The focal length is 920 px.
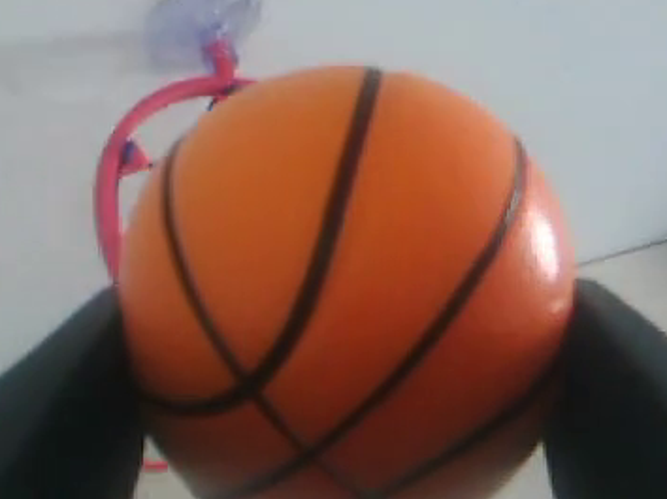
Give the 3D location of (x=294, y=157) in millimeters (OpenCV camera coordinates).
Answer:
(-4, -9, 93)

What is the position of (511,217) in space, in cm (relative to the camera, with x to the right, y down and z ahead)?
(1.8, -0.3, 9.6)

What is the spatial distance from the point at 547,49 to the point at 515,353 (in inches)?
12.82

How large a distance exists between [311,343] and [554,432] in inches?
1.65

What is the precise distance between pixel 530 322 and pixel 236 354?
31mm

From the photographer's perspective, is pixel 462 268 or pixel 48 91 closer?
pixel 462 268

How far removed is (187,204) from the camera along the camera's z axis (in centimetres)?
9.6

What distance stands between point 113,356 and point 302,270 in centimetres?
2.7

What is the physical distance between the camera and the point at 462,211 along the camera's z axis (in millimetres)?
93

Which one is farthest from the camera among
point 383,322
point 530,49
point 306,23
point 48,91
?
point 530,49

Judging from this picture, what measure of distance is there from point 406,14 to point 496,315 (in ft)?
0.811

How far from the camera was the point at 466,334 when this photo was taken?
9.3 cm

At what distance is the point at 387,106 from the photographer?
3.83 inches

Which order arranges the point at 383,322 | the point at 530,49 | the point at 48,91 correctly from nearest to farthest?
1. the point at 383,322
2. the point at 48,91
3. the point at 530,49

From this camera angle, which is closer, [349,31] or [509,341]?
[509,341]

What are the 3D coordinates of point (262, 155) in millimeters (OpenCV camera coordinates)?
(-7, -10, 95)

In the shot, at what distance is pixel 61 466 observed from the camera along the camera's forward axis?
0.090 m

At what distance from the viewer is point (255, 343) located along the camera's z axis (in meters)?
0.091

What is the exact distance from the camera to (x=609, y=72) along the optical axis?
450 millimetres

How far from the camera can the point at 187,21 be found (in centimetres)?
27.1

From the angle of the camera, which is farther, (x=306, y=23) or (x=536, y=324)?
(x=306, y=23)

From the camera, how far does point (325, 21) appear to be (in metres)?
0.305
